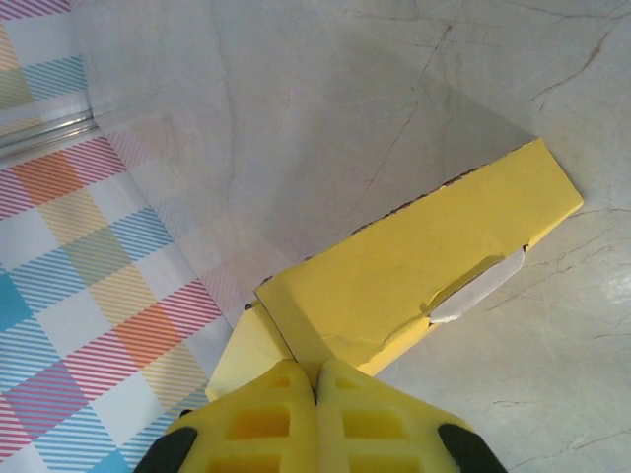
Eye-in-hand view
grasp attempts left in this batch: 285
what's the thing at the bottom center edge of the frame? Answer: yellow gripper fingers
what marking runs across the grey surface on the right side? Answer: thin brownish marble-like veins
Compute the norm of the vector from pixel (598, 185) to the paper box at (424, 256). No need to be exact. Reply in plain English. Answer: About 0.09 m.
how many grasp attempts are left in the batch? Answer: There are 285 grasp attempts left in the batch.
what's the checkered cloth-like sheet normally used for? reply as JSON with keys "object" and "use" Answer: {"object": "checkered sheet", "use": "covering and protecting a table or other surface"}
